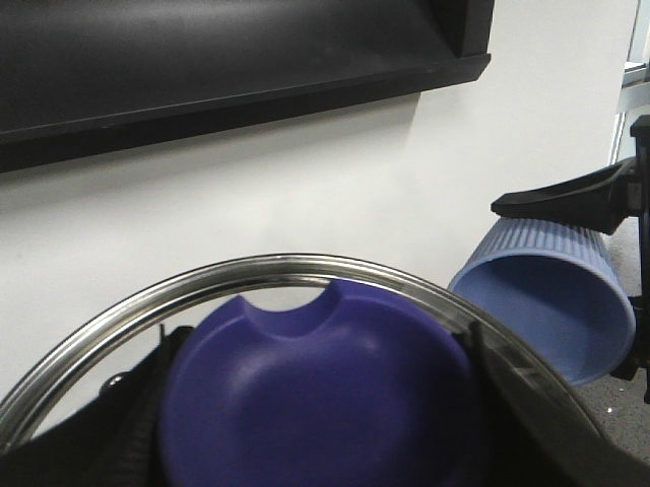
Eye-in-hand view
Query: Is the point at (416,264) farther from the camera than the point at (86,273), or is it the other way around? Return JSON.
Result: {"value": "point at (416,264)"}
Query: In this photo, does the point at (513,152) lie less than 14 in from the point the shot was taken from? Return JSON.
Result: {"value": false}
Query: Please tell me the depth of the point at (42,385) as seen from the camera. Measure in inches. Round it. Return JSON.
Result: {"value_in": 6}
